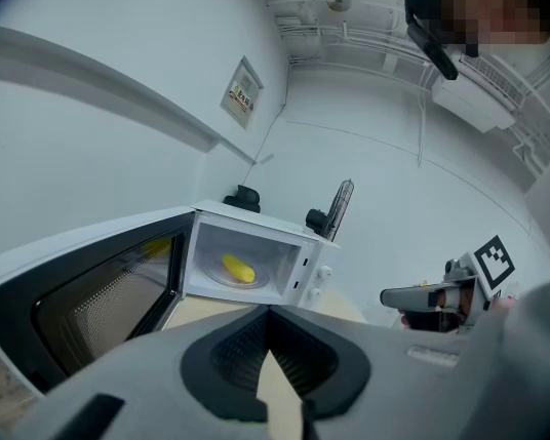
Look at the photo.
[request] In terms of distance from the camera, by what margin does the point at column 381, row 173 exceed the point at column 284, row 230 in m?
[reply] Approx. 1.04 m
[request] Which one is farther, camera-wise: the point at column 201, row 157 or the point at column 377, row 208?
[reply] The point at column 377, row 208
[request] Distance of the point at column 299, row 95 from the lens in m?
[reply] Approx. 1.72 m
